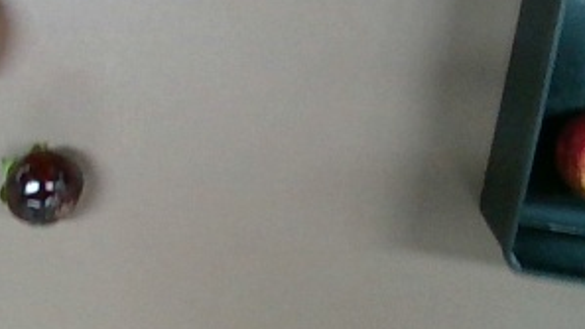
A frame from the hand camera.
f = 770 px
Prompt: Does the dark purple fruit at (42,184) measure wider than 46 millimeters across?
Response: Yes

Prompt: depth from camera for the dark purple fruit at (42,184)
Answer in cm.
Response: Roughly 57.9 centimeters.

